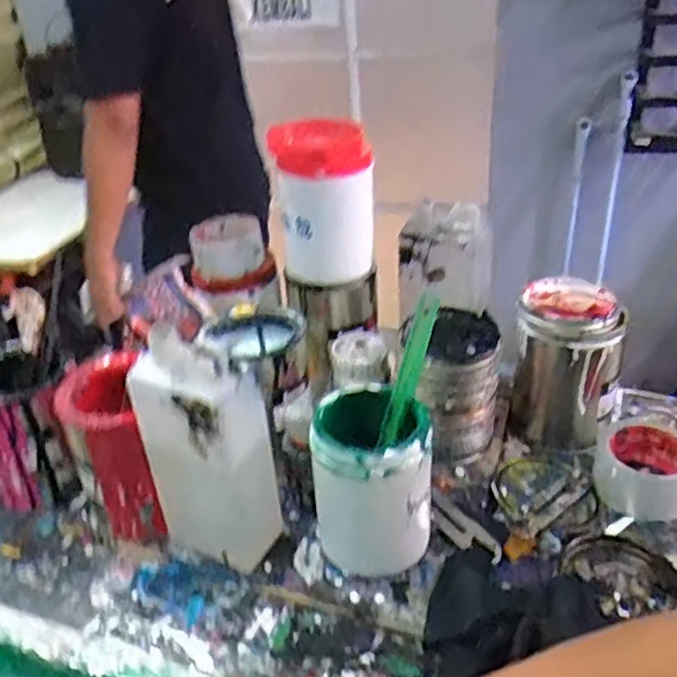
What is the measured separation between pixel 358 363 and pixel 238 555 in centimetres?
23.5

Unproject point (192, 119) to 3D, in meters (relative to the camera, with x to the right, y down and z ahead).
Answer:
(-0.294, -0.442, 1.393)

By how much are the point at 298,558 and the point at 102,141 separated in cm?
95.4

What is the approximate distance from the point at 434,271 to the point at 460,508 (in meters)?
0.267

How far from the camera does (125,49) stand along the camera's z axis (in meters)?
1.300

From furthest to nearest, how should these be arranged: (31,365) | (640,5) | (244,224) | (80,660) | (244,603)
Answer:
(640,5), (244,224), (31,365), (244,603), (80,660)

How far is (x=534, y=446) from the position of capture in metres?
0.802

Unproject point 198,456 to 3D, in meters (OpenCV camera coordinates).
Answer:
(-0.114, 0.097, 0.565)

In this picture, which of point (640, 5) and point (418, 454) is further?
point (640, 5)

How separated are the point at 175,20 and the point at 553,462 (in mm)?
1021

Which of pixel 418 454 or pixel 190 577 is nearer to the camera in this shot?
pixel 418 454

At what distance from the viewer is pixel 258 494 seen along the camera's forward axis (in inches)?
23.08

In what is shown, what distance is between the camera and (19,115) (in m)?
1.987

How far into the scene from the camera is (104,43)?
1.305 m

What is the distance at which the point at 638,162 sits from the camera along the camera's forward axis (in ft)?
6.001

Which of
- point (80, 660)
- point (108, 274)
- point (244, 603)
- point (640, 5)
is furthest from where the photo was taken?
point (640, 5)

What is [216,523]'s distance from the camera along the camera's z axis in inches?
23.88

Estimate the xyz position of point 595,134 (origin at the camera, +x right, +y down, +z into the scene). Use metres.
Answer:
(0.663, -0.526, 1.781)

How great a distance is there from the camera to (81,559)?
0.665 metres

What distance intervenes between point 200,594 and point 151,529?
8.2 cm

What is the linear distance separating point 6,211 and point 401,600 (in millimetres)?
1832

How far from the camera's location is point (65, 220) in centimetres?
206.5

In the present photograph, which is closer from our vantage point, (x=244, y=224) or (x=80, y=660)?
(x=80, y=660)
